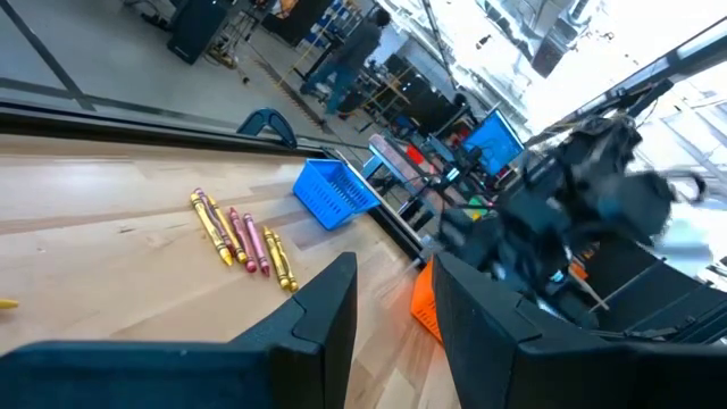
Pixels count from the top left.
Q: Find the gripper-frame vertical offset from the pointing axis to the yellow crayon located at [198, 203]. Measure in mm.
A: Down 69 mm
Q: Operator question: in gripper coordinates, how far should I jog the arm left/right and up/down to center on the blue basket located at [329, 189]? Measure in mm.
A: Left 65 mm / down 105 mm
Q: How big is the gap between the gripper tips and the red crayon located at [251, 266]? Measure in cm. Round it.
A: About 29 cm
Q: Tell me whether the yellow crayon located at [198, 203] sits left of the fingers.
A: Yes
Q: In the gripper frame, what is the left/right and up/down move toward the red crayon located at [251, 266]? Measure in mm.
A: Left 126 mm / down 125 mm
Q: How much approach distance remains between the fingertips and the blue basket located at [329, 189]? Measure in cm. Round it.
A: About 43 cm
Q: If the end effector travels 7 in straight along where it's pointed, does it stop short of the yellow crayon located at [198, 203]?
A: Yes
